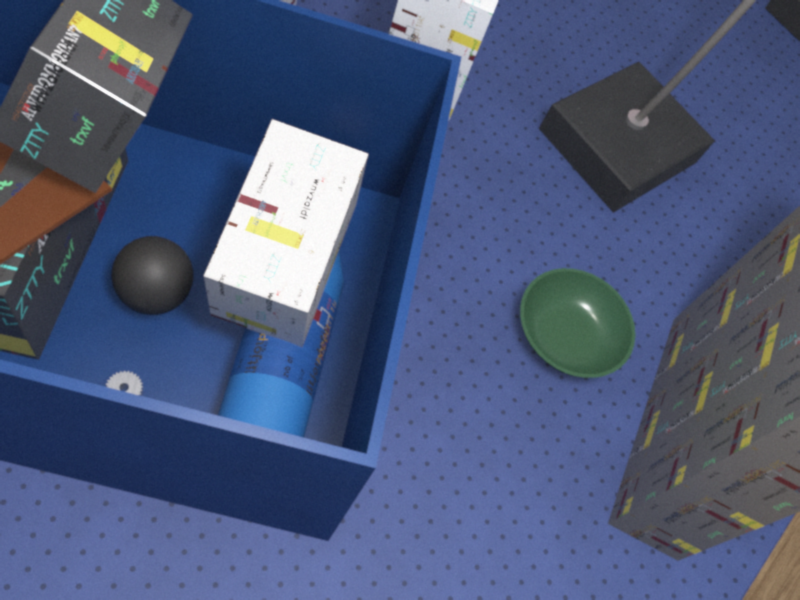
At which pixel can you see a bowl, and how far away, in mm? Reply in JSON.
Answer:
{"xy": [577, 323], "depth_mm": 705}

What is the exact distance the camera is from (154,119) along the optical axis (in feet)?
2.29

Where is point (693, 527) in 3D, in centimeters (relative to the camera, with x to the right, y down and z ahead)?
(19.9, 15.4, 57.8)

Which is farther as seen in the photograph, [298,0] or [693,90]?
[693,90]

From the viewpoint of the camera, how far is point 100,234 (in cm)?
64.9

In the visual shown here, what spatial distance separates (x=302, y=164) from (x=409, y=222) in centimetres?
8.0

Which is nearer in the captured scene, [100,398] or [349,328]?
[100,398]

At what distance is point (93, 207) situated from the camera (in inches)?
24.71

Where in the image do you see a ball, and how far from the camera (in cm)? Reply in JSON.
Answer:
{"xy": [152, 275], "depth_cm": 58.4}

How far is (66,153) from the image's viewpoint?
51.2cm

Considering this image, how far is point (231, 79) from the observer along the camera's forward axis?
0.64 metres

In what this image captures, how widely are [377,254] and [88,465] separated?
0.28m

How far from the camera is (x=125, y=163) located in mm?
676

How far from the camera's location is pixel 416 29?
1.984 feet

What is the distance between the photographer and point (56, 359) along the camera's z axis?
0.60 metres

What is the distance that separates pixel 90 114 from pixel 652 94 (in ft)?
1.73

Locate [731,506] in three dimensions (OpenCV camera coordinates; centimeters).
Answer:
(20.8, 12.9, 53.4)

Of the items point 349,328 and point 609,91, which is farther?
point 609,91

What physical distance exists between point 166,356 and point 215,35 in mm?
232
